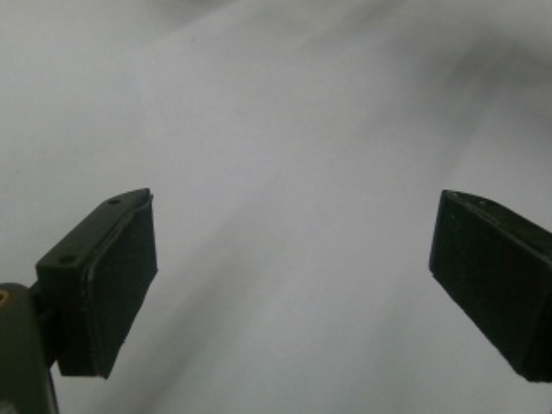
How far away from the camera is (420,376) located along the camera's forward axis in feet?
0.536

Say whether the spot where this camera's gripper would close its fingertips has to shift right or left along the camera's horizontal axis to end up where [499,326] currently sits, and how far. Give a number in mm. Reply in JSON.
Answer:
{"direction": "right", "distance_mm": 44}

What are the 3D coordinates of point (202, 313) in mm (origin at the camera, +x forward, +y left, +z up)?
(149, 29, -43)

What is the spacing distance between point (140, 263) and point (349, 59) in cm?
23.0

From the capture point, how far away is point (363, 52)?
0.277 metres

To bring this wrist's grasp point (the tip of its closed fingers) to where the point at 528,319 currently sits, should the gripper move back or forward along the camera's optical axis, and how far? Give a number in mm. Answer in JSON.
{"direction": "back", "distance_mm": 37}

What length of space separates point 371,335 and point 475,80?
0.234 m

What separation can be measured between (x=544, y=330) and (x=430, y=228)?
0.461 feet

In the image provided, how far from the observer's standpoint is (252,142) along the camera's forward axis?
0.202m

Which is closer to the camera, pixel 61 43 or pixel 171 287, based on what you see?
pixel 171 287

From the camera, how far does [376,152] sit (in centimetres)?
22.7

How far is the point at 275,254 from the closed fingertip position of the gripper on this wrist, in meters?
0.063

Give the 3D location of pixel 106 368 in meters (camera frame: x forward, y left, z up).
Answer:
(0.072, 0.034, -0.032)

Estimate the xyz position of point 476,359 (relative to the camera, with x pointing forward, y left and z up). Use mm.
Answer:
(176, -92, -70)

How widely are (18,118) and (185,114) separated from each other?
0.258ft

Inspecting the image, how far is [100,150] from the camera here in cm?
17.2

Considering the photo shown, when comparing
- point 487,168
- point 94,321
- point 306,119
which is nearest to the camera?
point 94,321

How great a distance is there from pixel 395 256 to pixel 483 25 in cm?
28.2

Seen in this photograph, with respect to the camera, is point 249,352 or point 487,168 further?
point 487,168

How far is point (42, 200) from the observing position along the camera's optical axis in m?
0.151

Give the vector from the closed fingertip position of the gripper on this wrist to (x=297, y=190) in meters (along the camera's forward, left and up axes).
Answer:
(0.082, -0.007, 0.010)

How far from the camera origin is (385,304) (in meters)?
0.176

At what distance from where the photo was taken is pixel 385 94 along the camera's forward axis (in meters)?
0.259

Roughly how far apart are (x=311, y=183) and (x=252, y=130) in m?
0.044

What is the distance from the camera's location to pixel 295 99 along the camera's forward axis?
230mm

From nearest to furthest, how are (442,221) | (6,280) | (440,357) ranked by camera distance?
1. (442,221)
2. (6,280)
3. (440,357)

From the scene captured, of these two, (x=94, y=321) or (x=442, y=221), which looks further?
(x=442, y=221)
